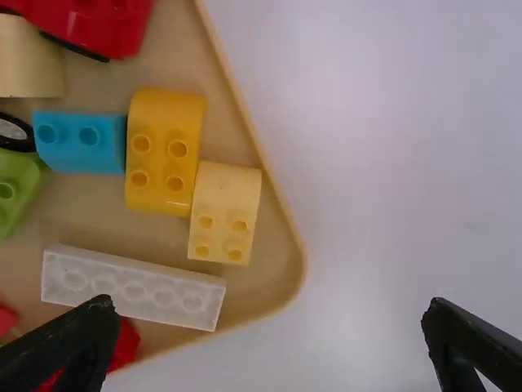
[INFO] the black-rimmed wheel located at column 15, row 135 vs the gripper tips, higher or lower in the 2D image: higher
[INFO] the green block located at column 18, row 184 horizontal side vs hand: left
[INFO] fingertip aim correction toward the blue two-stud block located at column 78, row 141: 79 millimeters to the left, then 36 millimeters up
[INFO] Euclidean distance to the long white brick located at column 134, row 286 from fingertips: 109 millimeters
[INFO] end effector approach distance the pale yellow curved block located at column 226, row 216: 65 millimeters
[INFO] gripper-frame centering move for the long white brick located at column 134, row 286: 73 millimeters to the left, then 47 millimeters down
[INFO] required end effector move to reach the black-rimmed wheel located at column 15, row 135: 117 millimeters to the left, then 35 millimeters up, then 74 millimeters forward
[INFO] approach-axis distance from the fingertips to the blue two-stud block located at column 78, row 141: 58 millimeters
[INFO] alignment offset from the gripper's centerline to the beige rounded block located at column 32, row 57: 101 millimeters to the left, then 68 millimeters up
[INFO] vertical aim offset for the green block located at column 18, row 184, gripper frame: 15 millimeters up
